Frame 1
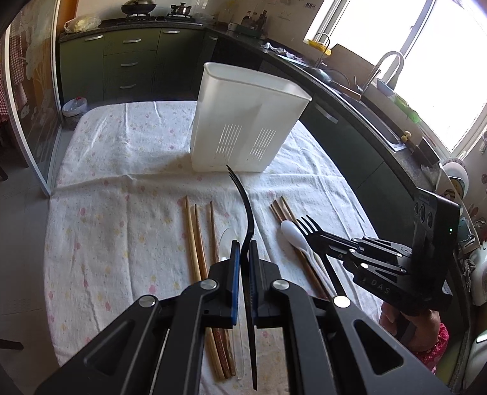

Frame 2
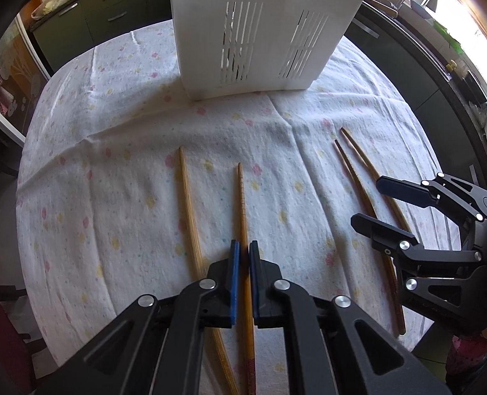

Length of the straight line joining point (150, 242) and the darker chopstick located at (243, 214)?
69 mm
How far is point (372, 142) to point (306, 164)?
101 mm
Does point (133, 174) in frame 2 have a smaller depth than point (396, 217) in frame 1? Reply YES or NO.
YES
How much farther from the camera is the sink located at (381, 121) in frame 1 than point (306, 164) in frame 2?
680 mm
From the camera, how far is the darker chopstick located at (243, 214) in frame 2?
136 mm
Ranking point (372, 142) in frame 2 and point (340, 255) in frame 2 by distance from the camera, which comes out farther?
point (372, 142) in frame 2
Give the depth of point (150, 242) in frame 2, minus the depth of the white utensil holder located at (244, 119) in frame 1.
-114 mm
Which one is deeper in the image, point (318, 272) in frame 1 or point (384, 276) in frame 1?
point (318, 272) in frame 1
